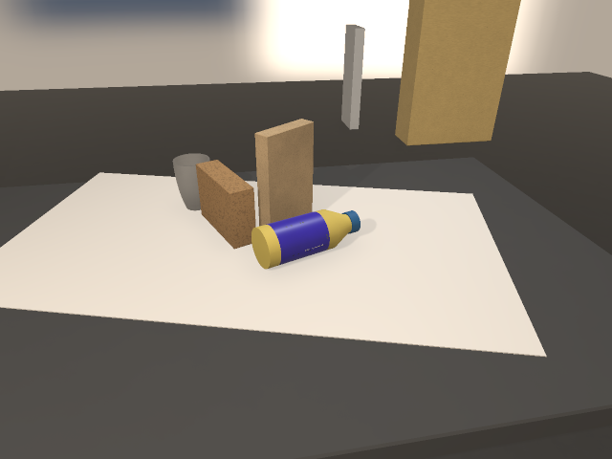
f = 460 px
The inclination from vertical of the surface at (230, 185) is 89°.
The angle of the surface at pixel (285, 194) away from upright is 0°.
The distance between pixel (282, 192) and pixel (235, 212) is 7 cm.
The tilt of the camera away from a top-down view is 60°.
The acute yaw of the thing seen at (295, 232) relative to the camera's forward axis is 59°.
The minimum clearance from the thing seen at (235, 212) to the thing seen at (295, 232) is 3 cm.
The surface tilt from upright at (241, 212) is 0°.
